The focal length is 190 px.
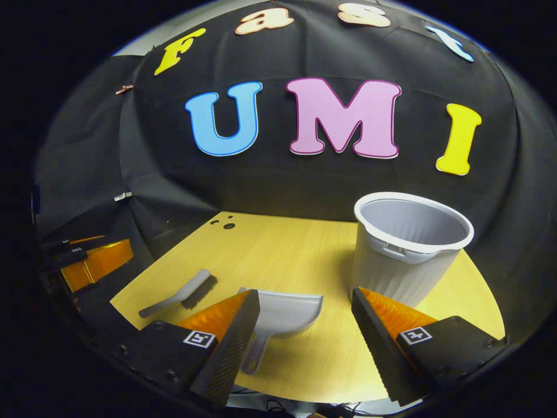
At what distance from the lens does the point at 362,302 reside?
0.108m

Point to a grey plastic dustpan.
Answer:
(287, 313)

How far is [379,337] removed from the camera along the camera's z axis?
0.224 ft

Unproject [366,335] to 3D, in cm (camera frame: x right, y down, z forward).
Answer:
(5.5, 9.7, 8.6)

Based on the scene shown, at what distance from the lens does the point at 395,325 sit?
73 mm

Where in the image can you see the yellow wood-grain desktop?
(299, 255)

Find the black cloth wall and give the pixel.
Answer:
(101, 174)

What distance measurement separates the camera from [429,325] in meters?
0.056

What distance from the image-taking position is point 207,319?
9.3 centimetres

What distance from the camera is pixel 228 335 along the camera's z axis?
3.08 inches

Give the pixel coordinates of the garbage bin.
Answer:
(406,255)

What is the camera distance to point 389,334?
2.61 inches

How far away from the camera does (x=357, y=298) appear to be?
0.117 metres
